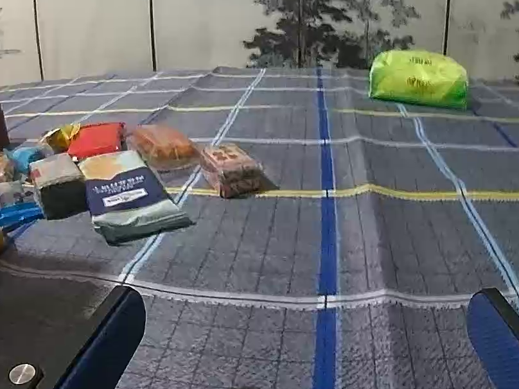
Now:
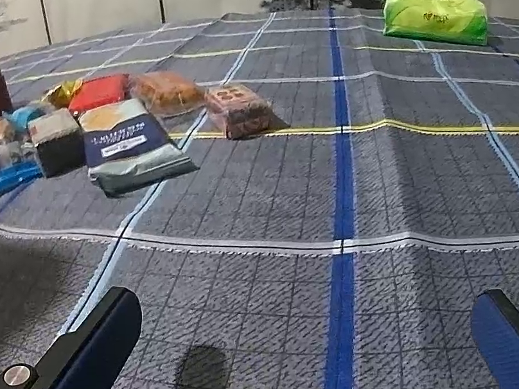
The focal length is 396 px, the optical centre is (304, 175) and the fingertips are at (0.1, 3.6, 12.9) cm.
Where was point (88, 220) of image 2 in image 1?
[91, 264]
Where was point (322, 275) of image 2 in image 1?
[307, 326]
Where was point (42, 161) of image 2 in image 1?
[44, 203]
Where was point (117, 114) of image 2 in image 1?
[117, 165]
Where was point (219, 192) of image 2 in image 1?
[214, 247]
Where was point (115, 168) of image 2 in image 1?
[117, 218]
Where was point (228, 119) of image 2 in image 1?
[222, 179]
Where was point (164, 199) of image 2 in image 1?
[162, 250]
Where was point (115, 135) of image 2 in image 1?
[115, 186]
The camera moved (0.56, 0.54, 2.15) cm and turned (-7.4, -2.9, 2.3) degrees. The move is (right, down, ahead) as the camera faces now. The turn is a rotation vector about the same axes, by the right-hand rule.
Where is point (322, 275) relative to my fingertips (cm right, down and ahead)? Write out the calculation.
In image 1: (307, 326)
Lens distortion: small
With the camera's turn undone = (307, 326) rotated by (7.4, 2.9, -2.3) degrees = (331, 269)
Disparity in x = 331 - 322 = 9 px, too small to triangulate
Depth by eye ≈ 15.2 cm
Right of the camera = (x - centre x) * depth / focal length = (322 - 304) * 15.2 / 396 = 0.7 cm
Down from the camera = (y - centre y) * depth / focal length = (275 - 175) * 15.2 / 396 = 3.8 cm
Offset = (right, down, depth) - fingertips = (0.7, 3.8, 15.2) - (0.1, 3.6, 12.9) = (0.6, 0.2, 2.3) cm
Would closing now pinch that exact spot? no
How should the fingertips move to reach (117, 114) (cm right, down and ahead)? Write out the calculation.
In image 1: (117, 165)
Lens distortion: noticeable, but triangulation still works here
With the camera's turn undone = (117, 165) rotated by (7.4, 2.9, -2.3) degrees = (138, 121)
Disparity in x = 138 - 117 = 21 px
Pixels from centre = 138 - 304 = -166 px
Depth = (focal length * move right - pixels from centre * move ahead) / disparity = (396 * 0.56 - (-166) * 2.15) / 21 = (221.76 - (-356.9)) / 21 = 578.66 / 21 = 27.6 cm
Right of the camera ≈ -14.2 cm
Down from the camera ≈ -4.7 cm
Offset = (right, down, depth) - fingertips = (-14.2, -4.7, 27.6) - (0.1, 3.6, 12.9) = (-14.3, -8.3, 14.7) cm
Would closing now pinch that exact spot? no
